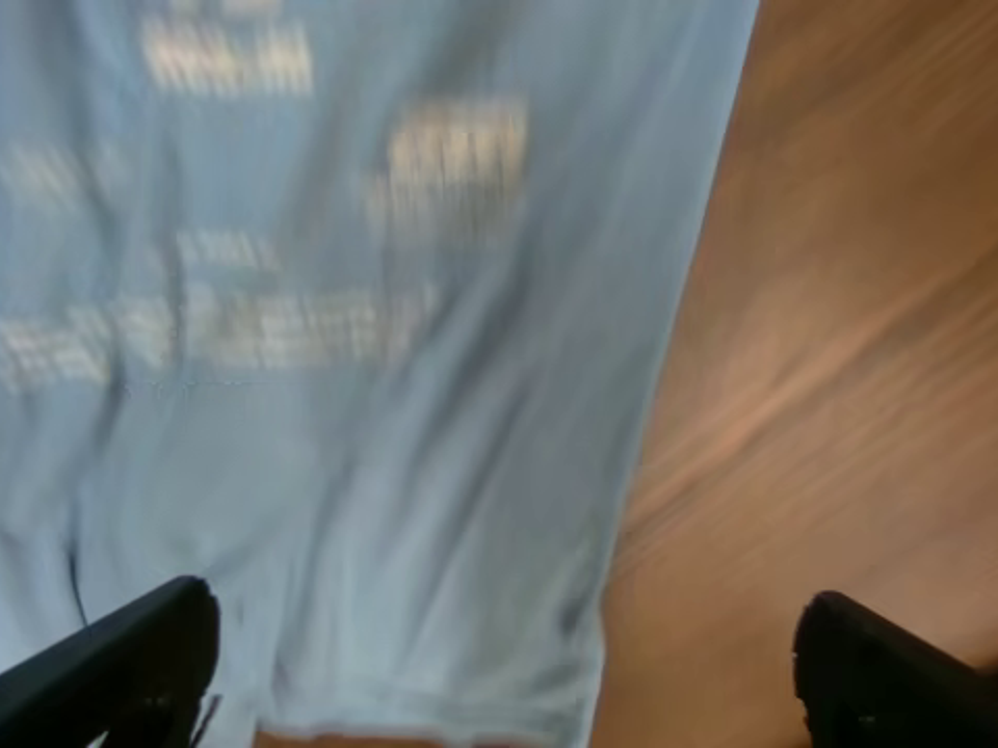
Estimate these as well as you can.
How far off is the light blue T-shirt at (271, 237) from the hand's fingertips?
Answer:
7.0 in
